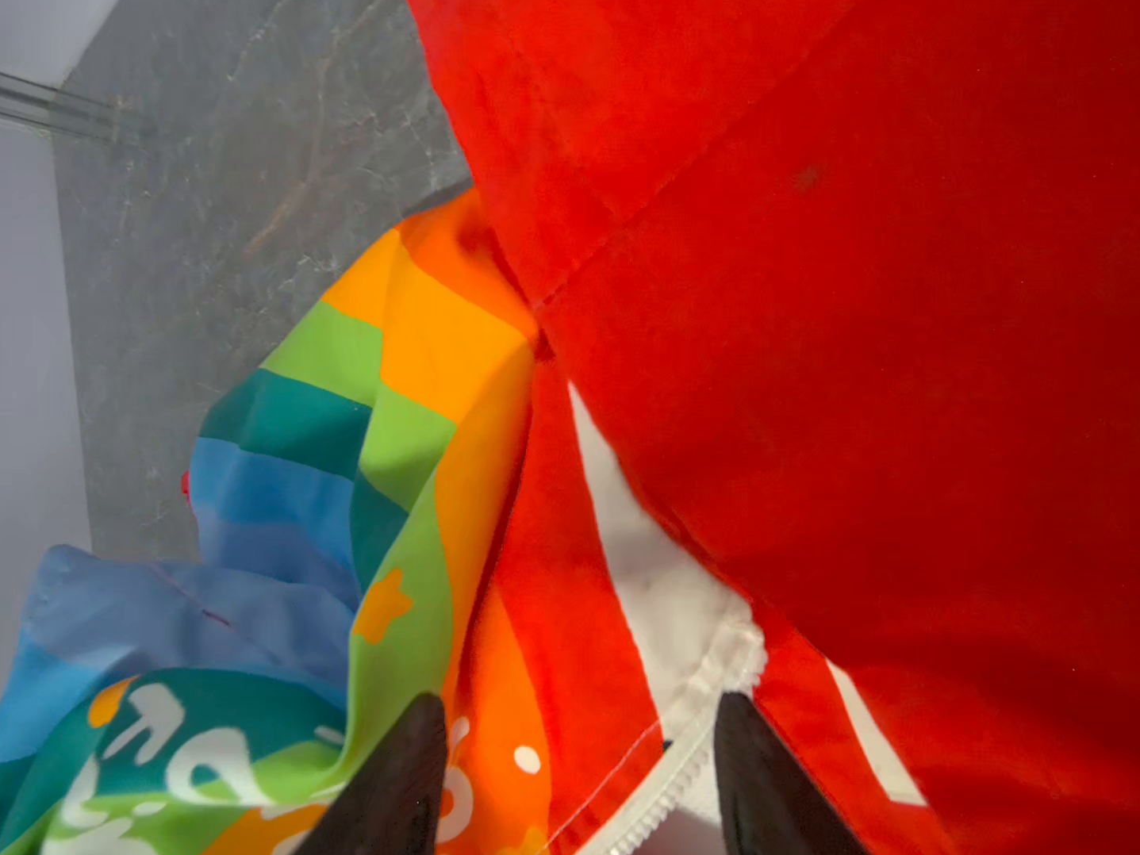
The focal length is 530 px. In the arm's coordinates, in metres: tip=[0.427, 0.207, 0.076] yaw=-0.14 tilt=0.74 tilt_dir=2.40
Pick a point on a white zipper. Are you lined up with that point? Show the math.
White zipper: at (667, 783)
Spot straight below the gripper: (662, 646)
Offset right in the picture ~ 0.004 m
Offset up in the picture ~ -0.026 m
Picture right, in the arm's axes = (cos(yaw), sin(yaw)) = (cos(-0.14), sin(-0.14)) = (0.990, -0.140)
Picture up, in the arm's axes = (-sin(yaw), cos(yaw)) = (0.140, 0.990)
Move = offset right * picture right + offset up * picture up = 0.004 * (0.990, -0.140) + (-0.026) * (0.140, 0.990) = (0.000, -0.026) m
Goal = tip + move = (0.427, 0.207) + (0.000, -0.026) = (0.427, 0.181) m
Length of the move = sqrt(0.000**2 + (-0.026)**2) = 0.026 m
Lined up (within 0.02 m)? 0.026 >= 0.02, so no
